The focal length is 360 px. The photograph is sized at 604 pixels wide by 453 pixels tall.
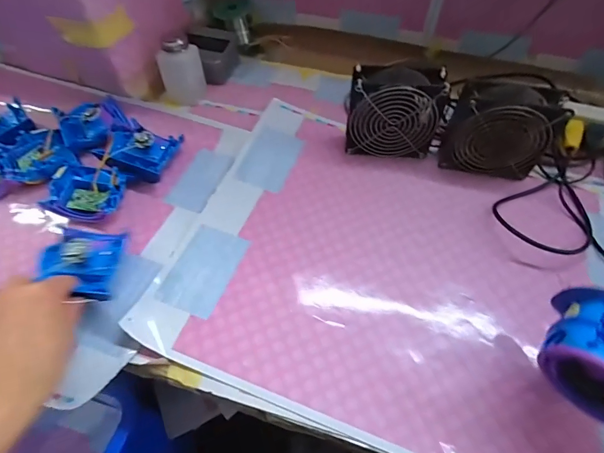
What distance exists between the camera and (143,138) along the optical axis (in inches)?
19.05

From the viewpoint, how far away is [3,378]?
24.4 cm

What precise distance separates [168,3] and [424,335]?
24.47 inches

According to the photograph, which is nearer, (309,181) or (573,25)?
(309,181)

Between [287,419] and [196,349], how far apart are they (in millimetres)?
115

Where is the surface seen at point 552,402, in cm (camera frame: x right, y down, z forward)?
(23.6, 16.7, 33.6)

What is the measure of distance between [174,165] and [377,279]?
0.33 metres

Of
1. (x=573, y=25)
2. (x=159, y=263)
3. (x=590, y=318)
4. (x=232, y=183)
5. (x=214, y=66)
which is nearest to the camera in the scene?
(x=590, y=318)

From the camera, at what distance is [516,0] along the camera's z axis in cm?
49.7

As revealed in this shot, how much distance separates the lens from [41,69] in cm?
54.9

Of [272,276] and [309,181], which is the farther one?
[309,181]

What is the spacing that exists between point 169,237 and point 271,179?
0.514 feet

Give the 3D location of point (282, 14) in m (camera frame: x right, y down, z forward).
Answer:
(-0.036, -0.394, 0.660)

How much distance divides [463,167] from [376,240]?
178mm

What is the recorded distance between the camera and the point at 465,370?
1.175 feet

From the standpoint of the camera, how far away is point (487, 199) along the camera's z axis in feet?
1.54

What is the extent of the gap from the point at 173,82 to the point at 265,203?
264 mm

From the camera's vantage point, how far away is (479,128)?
446 millimetres

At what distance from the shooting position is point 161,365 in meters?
0.36

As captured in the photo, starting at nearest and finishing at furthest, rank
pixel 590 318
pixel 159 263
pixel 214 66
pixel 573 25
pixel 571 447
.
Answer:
pixel 590 318 → pixel 571 447 → pixel 159 263 → pixel 214 66 → pixel 573 25

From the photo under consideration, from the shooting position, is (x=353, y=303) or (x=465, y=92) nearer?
(x=353, y=303)

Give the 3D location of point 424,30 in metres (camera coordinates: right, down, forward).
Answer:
(0.208, -0.333, 0.605)

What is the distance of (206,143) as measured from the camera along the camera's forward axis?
536mm
